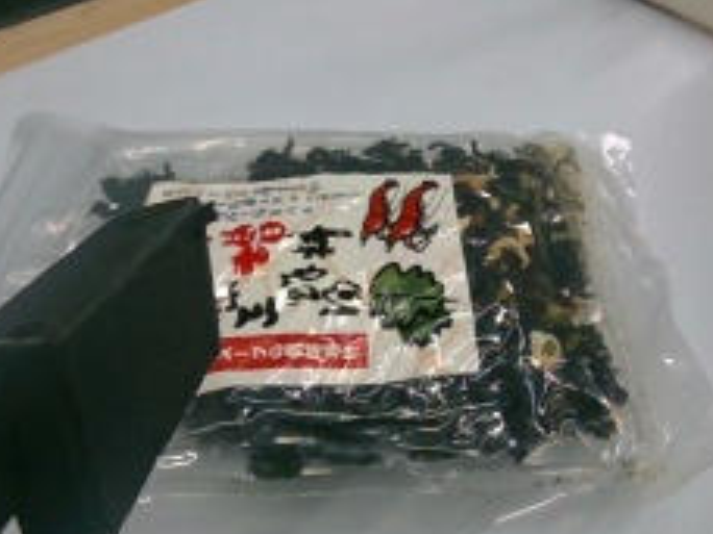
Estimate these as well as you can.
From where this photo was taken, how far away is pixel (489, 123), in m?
0.336 metres
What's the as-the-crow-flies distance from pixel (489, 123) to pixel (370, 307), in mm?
151 millimetres
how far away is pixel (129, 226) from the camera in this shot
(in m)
0.093 metres
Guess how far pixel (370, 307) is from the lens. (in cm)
22.9 centimetres
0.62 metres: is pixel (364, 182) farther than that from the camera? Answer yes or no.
no
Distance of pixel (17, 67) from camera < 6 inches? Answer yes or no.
no
